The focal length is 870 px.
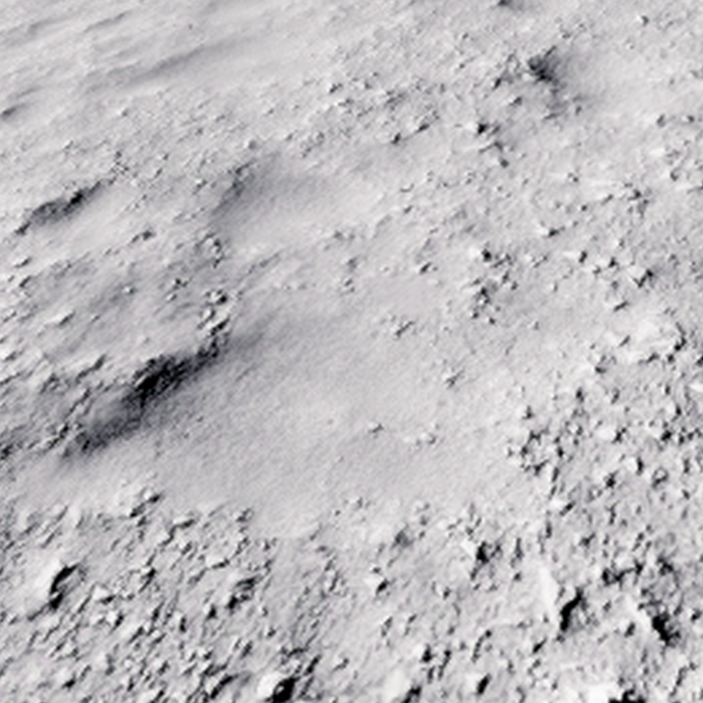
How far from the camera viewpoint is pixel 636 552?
9.78ft

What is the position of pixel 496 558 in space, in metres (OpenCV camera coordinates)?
(0.43, 0.62, 3.02)

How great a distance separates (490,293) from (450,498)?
1.14 m

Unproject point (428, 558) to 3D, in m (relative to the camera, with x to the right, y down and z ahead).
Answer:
(0.22, 0.63, 3.05)

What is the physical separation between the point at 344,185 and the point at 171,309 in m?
1.38

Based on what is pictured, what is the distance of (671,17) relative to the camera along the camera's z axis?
19.7ft

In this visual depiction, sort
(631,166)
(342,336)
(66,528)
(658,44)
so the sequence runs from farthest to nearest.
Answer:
(658,44), (631,166), (342,336), (66,528)

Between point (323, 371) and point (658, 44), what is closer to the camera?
point (323, 371)

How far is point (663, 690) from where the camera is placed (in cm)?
267

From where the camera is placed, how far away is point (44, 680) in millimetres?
2775

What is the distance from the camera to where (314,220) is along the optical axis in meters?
4.72

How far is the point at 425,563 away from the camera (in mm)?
3039

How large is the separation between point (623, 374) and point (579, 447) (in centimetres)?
41

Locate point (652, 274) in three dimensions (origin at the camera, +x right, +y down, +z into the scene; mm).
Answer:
(1257, -364, 3964)

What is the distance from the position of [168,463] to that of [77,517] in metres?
0.39

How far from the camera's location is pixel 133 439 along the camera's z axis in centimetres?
353

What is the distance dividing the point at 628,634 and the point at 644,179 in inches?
97.7

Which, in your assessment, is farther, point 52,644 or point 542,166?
point 542,166

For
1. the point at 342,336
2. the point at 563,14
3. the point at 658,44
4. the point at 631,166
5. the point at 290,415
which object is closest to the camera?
the point at 290,415

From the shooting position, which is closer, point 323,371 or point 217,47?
point 323,371

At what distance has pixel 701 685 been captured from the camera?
2.67 meters

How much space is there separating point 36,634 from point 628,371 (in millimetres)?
2308

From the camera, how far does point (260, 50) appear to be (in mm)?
6971
